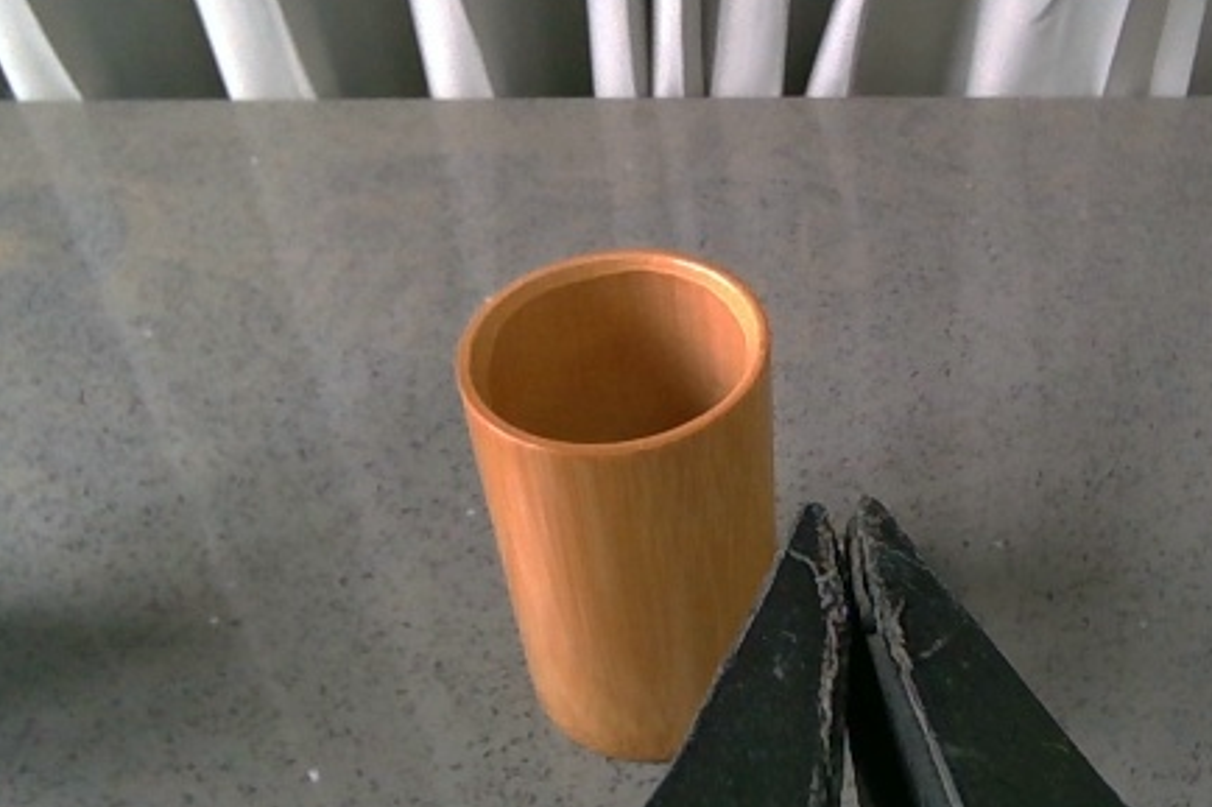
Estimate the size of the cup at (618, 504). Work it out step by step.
Actual size ≈ 14.9 cm
Endpoints: (609, 252), (627, 757)
Size in pixels = √((627 − 609)² + (757 − 252)²) = 505 px
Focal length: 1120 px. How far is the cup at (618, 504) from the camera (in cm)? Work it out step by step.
Depth = focal length × actual size ÷ size in pixels = 1120 × 14.9 ÷ 505 = 33.0 cm
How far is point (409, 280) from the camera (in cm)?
53.3
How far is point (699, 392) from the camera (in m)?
0.331
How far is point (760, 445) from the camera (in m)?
0.288
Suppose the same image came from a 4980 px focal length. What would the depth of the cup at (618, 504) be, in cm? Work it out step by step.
Depth = focal length × actual size ÷ size in pixels = 4980 × 14.9 ÷ 505 = 146.9 cm
